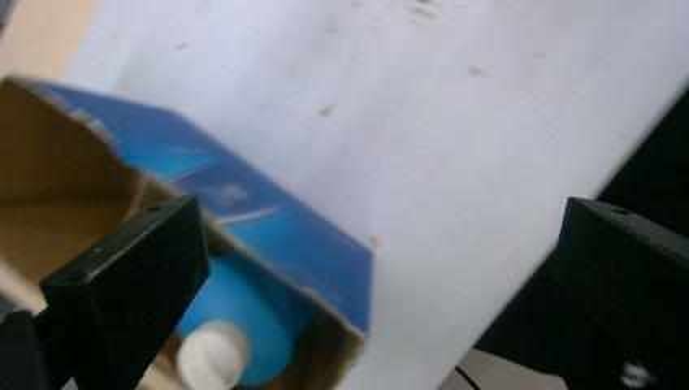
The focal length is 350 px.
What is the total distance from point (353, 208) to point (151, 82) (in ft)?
0.779

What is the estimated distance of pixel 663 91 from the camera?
0.315 m

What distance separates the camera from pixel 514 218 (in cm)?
34.2

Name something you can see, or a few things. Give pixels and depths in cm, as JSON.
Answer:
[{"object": "bottle", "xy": [244, 324], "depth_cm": 19.3}, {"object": "open box", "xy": [277, 236], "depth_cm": 23.2}]

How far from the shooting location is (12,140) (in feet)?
0.715

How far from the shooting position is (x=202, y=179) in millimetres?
231

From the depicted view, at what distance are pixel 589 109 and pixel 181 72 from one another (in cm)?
38.9

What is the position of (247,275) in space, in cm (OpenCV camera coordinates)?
(-5.7, 4.7, 20.7)

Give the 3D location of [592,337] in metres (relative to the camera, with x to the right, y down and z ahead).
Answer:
(0.322, 0.185, 0.456)

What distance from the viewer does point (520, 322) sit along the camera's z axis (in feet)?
1.560

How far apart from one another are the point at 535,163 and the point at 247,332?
29.2 cm

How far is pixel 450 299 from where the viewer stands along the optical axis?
14.10 inches

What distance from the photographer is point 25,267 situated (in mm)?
210

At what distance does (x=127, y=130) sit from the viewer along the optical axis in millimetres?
222

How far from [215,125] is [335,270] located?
20.1 cm

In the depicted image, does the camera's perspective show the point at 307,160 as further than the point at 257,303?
Yes

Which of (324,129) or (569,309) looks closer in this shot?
(324,129)

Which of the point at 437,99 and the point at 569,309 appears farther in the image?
the point at 569,309
